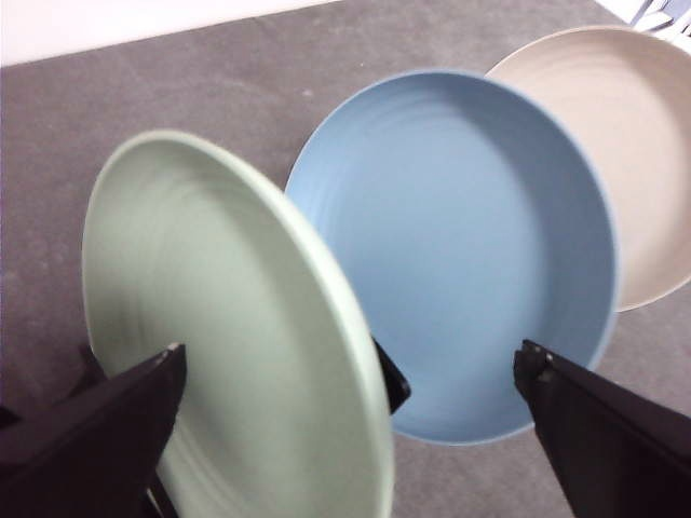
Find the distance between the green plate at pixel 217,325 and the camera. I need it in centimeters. 21.2 cm
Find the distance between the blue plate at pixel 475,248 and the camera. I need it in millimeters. 267 mm
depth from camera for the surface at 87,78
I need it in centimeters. 44.3 cm
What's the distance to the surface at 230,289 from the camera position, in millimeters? 203 mm
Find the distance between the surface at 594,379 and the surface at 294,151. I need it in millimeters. 373 mm
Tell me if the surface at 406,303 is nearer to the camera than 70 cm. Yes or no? Yes
